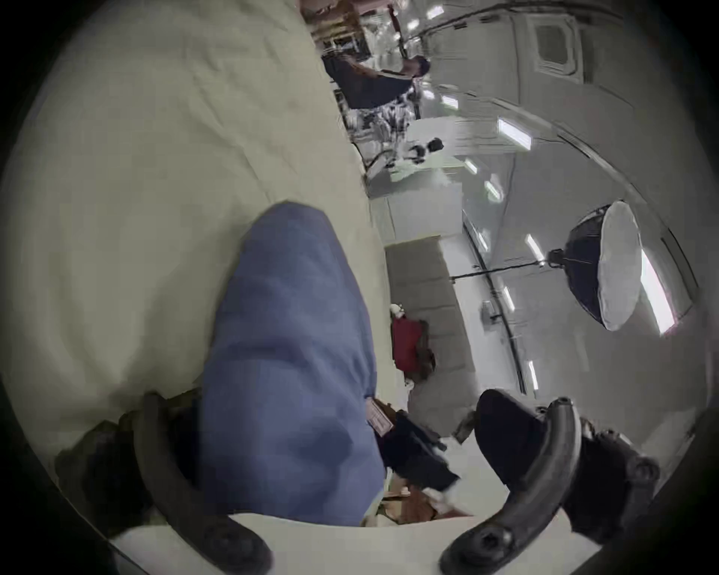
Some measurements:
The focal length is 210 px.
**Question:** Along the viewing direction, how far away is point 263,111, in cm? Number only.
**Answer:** 12.8

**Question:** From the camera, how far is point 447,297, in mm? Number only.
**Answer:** 1032

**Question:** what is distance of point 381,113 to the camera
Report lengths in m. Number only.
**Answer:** 2.604

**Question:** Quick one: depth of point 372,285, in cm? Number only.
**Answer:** 63.3

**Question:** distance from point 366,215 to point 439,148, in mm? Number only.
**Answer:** 2624

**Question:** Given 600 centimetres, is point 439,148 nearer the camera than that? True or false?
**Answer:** True.

